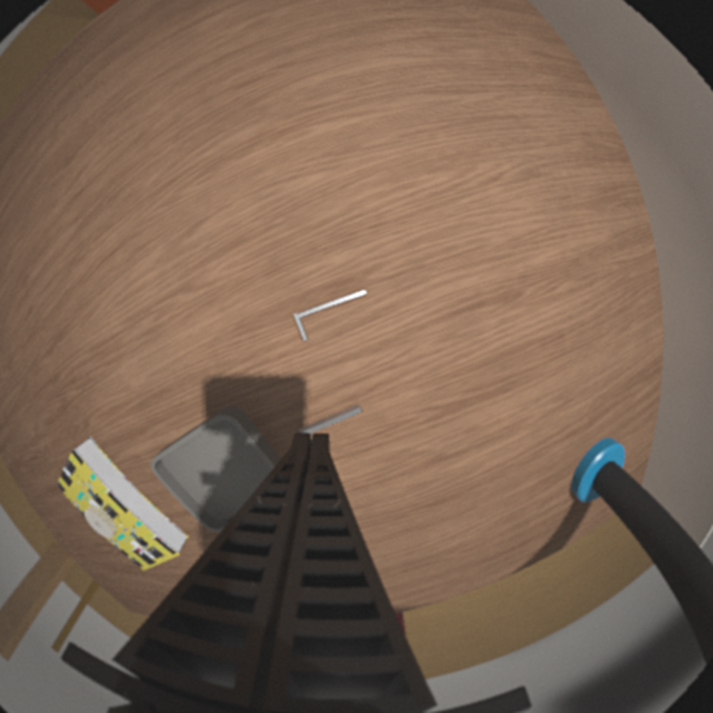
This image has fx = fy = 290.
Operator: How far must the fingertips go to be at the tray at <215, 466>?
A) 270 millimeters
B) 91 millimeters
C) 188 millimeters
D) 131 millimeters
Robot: C) 188 millimeters
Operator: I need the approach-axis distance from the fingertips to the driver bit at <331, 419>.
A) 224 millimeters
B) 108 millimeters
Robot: B) 108 millimeters
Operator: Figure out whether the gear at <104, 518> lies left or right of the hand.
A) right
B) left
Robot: B) left
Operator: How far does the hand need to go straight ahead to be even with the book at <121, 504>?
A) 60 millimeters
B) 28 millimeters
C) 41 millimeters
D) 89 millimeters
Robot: D) 89 millimeters
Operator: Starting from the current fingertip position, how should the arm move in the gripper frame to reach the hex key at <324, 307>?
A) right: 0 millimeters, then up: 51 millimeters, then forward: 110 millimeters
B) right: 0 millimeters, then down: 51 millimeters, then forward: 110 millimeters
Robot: A) right: 0 millimeters, then up: 51 millimeters, then forward: 110 millimeters
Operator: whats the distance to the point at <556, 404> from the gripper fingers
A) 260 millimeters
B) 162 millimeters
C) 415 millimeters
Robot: A) 260 millimeters
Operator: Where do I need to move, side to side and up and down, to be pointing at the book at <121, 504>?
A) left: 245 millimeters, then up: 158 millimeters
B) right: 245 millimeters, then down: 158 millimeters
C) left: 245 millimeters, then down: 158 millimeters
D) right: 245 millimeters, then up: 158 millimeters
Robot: C) left: 245 millimeters, then down: 158 millimeters
